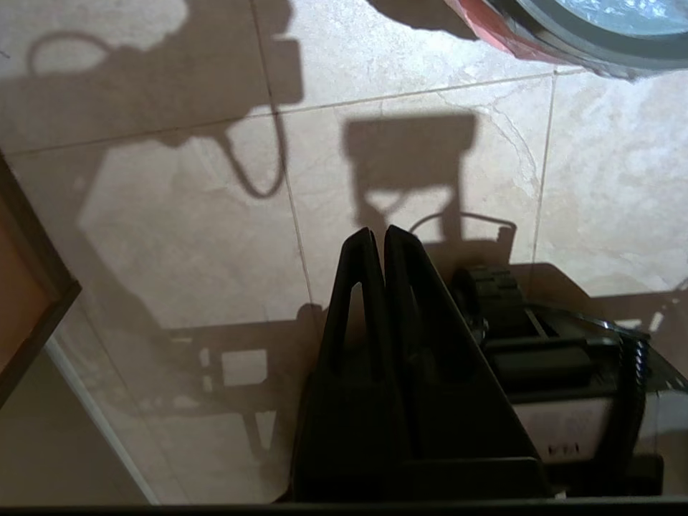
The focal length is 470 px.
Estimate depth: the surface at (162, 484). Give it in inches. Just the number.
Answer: 32.7
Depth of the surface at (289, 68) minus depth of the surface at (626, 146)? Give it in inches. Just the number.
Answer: -2.9
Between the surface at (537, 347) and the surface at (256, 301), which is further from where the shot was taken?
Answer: surface at (256, 301)
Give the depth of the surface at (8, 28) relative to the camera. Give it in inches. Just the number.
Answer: 17.1
